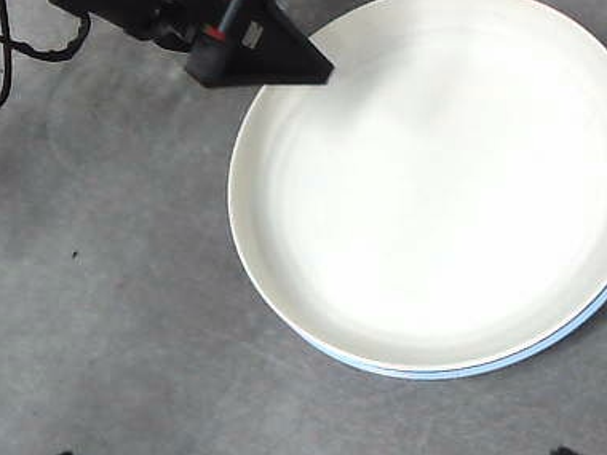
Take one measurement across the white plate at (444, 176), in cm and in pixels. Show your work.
Actual size: about 20.3 cm
Edges: (298, 334), (590, 34)
Size in pixels = sqrt((590 - 298)^2 + (334 - 34)^2) = 419 px
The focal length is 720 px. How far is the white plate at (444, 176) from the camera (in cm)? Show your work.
Depth = focal length * actual size / size in pixels = 720 * 20.3 / 419 = 34.9 cm
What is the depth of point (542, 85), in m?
0.37
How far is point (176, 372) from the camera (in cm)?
39.5
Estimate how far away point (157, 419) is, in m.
0.39
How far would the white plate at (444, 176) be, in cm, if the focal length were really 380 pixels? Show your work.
Depth = focal length * actual size / size in pixels = 380 * 20.3 / 419 = 18.4 cm
